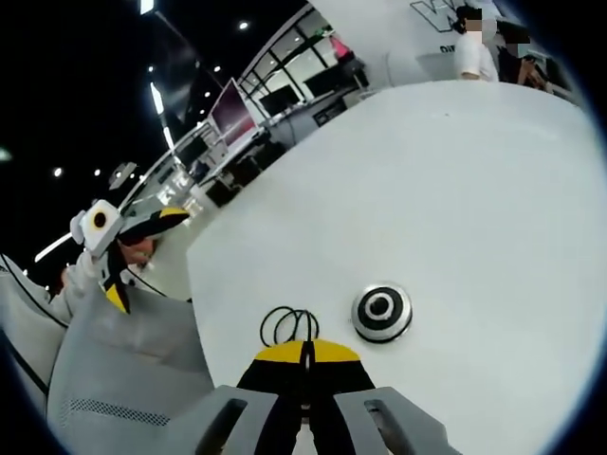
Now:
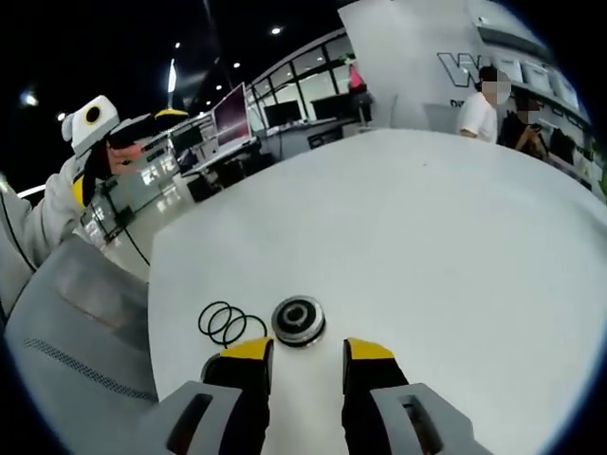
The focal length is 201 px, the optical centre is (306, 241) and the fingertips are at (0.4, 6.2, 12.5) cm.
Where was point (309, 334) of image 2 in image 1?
[399, 326]
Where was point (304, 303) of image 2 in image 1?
[388, 291]
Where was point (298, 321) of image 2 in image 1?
[384, 314]
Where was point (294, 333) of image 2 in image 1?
[382, 328]
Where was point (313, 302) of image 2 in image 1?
[397, 288]
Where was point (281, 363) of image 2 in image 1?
[370, 365]
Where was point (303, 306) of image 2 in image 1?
[386, 295]
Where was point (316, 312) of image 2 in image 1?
[402, 300]
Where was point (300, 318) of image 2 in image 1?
[386, 311]
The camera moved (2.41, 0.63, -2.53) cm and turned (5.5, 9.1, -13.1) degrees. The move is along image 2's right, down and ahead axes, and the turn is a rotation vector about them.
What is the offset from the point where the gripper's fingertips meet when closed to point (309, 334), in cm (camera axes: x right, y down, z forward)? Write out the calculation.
Same point in image 1: (399, 326)
Lens distortion: too large to triangulate
Depth by eye ≈ 13.3 cm
Right of the camera ≈ 0.2 cm
Down from the camera ≈ 6.7 cm
Offset = (right, down, depth) − fingertips = (0.2, 6.7, 13.3) − (0.4, 6.2, 12.5) = (-0.2, 0.5, 0.8) cm
Between the fingers? maybe
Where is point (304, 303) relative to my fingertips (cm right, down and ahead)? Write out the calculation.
Same point in image 1: (388, 291)
Lens distortion: too large to triangulate
Depth by eye ≈ 15.3 cm
Right of the camera ≈ -0.1 cm
Down from the camera ≈ 4.9 cm
Offset = (right, down, depth) − fingertips = (-0.1, 4.9, 15.3) − (0.4, 6.2, 12.5) = (-0.5, -1.3, 2.8) cm
Between the fingers? no
